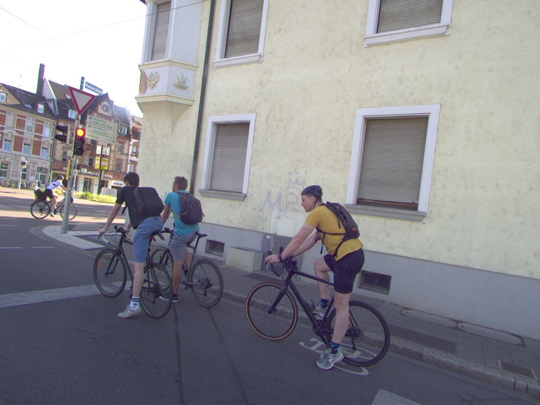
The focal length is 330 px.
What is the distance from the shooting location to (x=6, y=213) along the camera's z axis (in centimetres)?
1335

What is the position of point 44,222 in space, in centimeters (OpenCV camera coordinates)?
(-856, 72, 1253)

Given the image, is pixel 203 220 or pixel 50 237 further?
pixel 50 237

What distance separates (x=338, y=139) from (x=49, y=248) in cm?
710

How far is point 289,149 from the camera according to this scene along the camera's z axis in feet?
25.0

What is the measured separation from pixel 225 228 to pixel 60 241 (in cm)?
468

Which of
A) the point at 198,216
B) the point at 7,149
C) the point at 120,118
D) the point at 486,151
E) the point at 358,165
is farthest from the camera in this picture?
the point at 120,118

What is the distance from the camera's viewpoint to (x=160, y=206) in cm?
425

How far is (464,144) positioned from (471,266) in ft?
6.68

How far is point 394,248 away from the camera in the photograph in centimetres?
636

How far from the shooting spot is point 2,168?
171 ft

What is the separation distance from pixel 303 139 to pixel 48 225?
9951 mm

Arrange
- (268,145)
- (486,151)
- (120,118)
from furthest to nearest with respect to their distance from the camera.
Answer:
(120,118) → (268,145) → (486,151)

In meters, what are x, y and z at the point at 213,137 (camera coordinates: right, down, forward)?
(-1.52, -1.67, 8.89)

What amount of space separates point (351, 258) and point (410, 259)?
3182mm

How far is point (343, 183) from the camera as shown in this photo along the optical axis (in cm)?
694

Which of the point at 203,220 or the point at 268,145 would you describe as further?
the point at 268,145

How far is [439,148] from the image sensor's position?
20.0 feet

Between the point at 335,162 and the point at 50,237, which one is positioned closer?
the point at 335,162

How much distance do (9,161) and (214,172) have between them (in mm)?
55190

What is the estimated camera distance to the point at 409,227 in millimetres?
6245

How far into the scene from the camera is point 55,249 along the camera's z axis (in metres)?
7.77

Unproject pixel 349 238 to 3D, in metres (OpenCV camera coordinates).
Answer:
(0.84, 0.36, 3.52)
